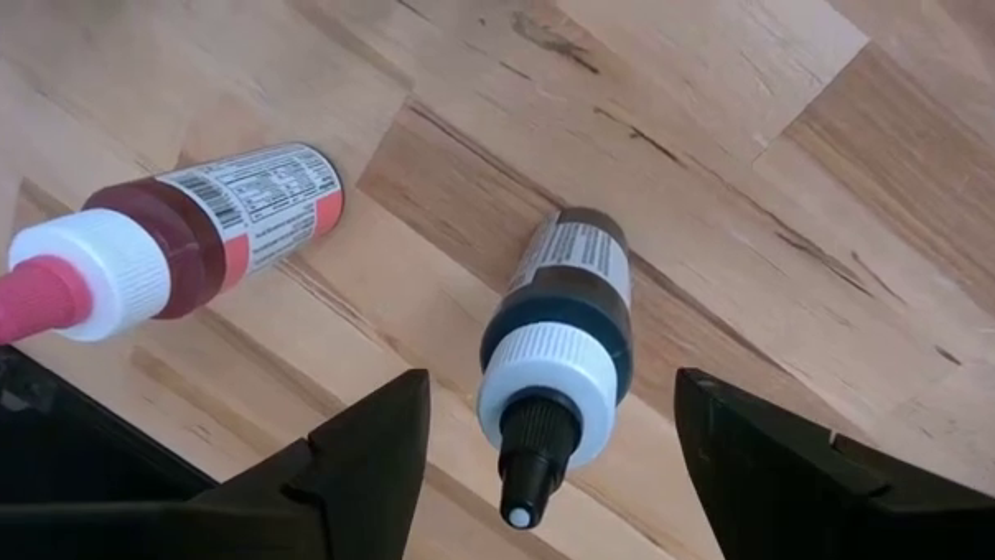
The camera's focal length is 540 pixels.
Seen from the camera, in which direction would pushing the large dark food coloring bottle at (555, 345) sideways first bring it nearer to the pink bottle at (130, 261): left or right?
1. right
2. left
2
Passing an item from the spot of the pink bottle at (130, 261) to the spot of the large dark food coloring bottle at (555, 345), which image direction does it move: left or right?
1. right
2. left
1
